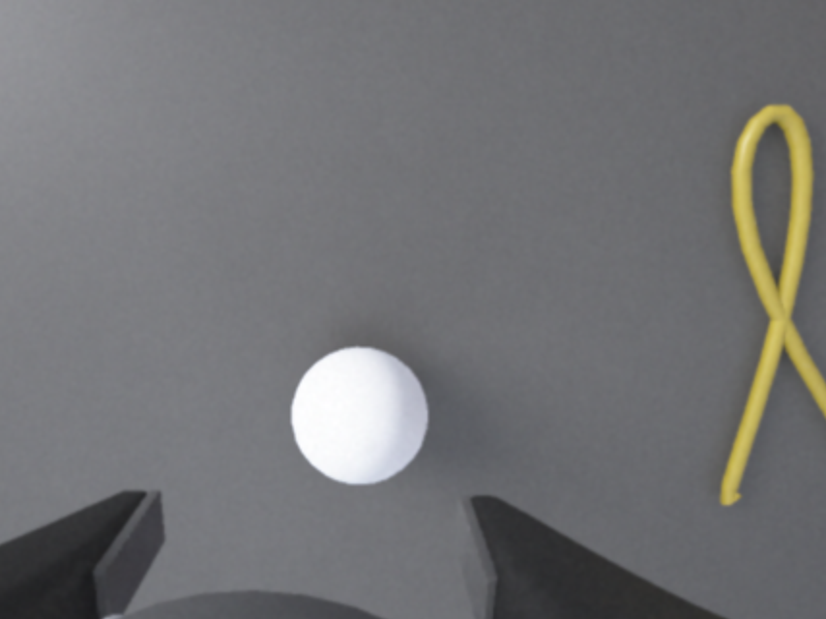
To be in line with the ball at pixel (360, 414), the fingertips should slide one centimetre right.
To be in line with the spot at (786, 604), the fingertips should slide twenty-three centimetres right.
To be in line with the spot at (192, 308), the fingertips should slide six centimetres left.
